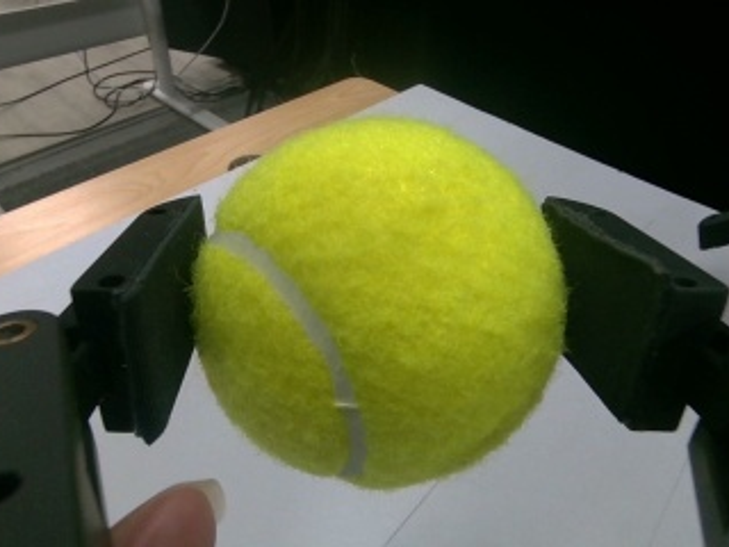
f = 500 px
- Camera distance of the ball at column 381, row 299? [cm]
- About 7.6cm
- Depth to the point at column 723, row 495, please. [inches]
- About 2.7in
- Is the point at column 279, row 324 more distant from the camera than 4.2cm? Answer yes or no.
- Yes
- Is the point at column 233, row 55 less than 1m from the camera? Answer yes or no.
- No
